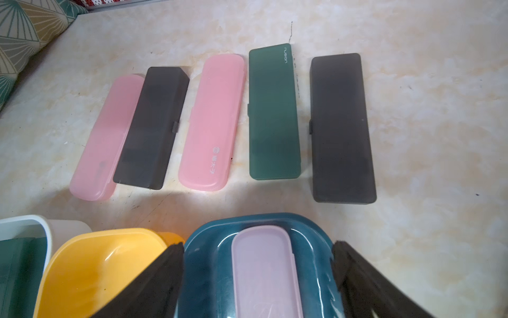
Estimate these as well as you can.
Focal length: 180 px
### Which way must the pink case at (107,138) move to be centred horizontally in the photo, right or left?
Right.

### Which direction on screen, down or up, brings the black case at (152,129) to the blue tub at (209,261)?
Down.

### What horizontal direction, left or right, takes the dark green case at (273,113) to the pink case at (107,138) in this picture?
Left.

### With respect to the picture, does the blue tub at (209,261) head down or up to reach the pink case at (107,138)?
Up.

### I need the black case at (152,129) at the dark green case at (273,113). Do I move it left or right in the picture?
Right.

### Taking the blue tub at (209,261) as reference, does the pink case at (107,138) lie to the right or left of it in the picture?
Left.

